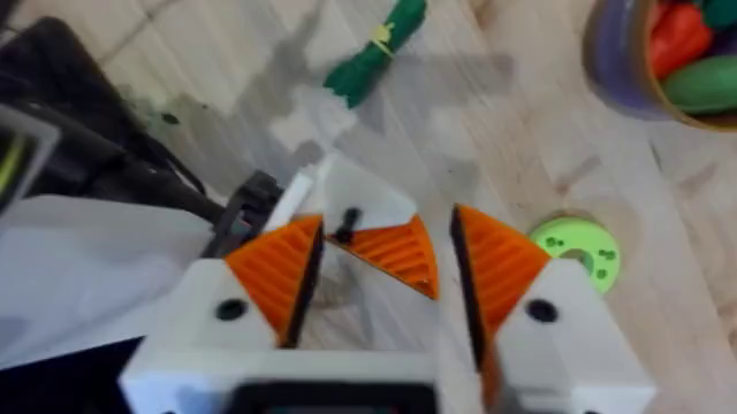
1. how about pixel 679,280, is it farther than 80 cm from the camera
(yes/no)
No
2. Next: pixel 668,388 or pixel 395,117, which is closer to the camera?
Pixel 395,117
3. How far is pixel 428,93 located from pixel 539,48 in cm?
9.8 cm
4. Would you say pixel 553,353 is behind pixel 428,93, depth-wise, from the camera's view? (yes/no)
No
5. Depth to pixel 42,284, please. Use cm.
13.1 cm
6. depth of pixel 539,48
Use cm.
34.9 cm
